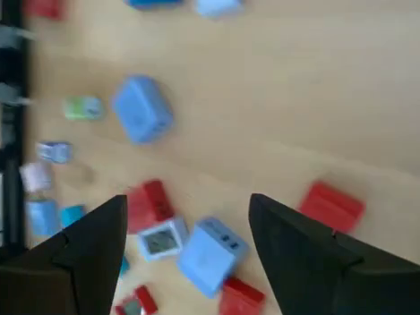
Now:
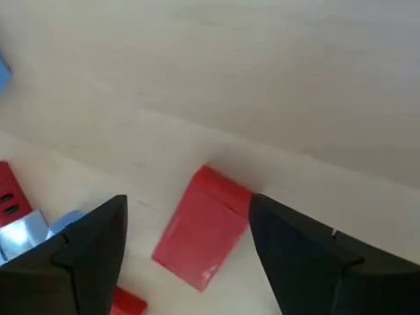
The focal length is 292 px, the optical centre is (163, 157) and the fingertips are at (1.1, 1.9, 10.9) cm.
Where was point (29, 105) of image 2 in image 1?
[184, 139]
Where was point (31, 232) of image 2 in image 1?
[174, 231]
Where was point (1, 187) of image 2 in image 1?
[154, 198]
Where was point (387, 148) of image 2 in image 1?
out of view
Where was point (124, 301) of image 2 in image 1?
[247, 290]
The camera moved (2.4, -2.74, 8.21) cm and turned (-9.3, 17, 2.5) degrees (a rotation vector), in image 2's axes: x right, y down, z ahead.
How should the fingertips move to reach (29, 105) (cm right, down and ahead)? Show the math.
Same point in image 1: (184, 139)
Lens distortion: small
With the camera's turn undone = (184, 139) rotated by (9.3, -17, -2.5) degrees = (94, 90)
Disparity in x = 94 - 29 = 65 px
Pixels from centre = 94 - 163 = -69 px
Depth = (focal length * move right - pixels from centre * move ahead) / disparity = (292 * 2.4 - (-69) * 8.21) / 65 = (700.8 - (-566.49)) / 65 = 1267.29 / 65 = 19.5 cm
Right of the camera ~ -9.1 cm
Down from the camera ~ -3.5 cm
Offset = (right, down, depth) - fingertips = (-9.1, -3.5, 19.5) - (1.1, 1.9, 10.9) = (-10.2, -5.4, 8.6) cm
Between the fingers? no
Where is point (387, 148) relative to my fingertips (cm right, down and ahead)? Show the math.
Same point in image 1: out of view, so can't triangulate
Estimated depth ~ 11.9 cm
Right of the camera = (x - centre x) * depth / focal length = (387 - 163) * 11.9 / 292 = 9.1 cm
Down from the camera = (y - centre y) * depth / focal length = (148 - 157) * 11.9 / 292 = -0.4 cm
Offset = (right, down, depth) - fingertips = (9.1, -0.4, 11.9) - (1.1, 1.9, 10.9) = (8.0, -2.3, 1.0) cm
Between the fingers? no
